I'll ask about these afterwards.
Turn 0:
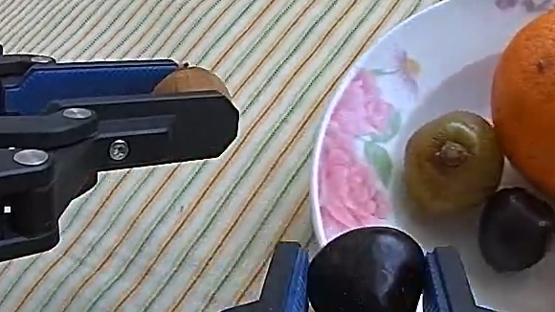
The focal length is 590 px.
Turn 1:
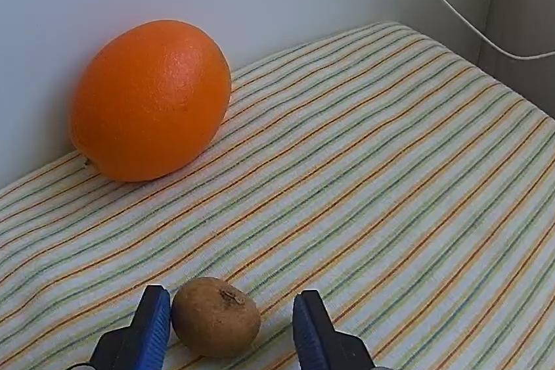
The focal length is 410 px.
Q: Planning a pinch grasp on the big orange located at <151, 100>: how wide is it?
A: To fit around the big orange located at <151, 100>, the fingers should spread 0.072 metres.
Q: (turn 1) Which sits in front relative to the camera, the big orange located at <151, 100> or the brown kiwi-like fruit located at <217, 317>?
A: Weighing the big orange located at <151, 100> against the brown kiwi-like fruit located at <217, 317> for camera distance, the nearer is the brown kiwi-like fruit.
